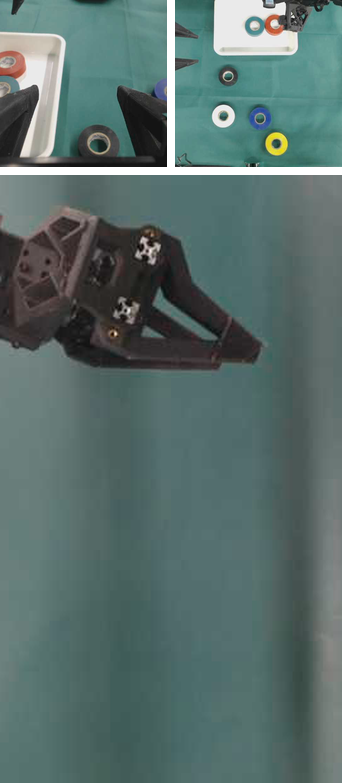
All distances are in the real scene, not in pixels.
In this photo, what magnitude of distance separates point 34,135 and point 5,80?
0.13 meters

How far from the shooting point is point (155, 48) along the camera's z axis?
1.789 feet

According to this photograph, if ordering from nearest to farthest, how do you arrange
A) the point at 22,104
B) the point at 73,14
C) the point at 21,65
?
the point at 22,104, the point at 21,65, the point at 73,14

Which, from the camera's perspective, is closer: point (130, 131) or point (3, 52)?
point (130, 131)

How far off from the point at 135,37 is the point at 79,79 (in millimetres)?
204

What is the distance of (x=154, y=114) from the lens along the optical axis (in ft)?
0.34

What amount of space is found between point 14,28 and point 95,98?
299 millimetres

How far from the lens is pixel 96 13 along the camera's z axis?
631 mm

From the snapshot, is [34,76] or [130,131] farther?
[34,76]

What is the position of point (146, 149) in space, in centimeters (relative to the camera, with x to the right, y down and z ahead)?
(3.5, 3.7, 12.5)

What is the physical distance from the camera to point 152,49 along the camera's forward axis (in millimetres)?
545

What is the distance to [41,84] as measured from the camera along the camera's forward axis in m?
0.46

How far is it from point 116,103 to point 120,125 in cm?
4.8

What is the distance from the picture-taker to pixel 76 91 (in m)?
0.45

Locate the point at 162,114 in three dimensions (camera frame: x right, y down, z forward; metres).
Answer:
(0.036, 0.014, 0.101)

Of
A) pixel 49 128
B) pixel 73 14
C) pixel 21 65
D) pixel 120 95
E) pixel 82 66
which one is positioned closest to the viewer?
pixel 120 95

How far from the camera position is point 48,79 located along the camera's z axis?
467 mm

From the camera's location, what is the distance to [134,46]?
0.55 m

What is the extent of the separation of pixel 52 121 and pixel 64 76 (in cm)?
14.4

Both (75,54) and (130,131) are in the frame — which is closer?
(130,131)

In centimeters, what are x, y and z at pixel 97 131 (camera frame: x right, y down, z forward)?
(2.4, 8.2, 37.4)

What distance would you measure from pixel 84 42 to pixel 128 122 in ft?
1.40

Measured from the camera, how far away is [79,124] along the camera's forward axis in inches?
15.84
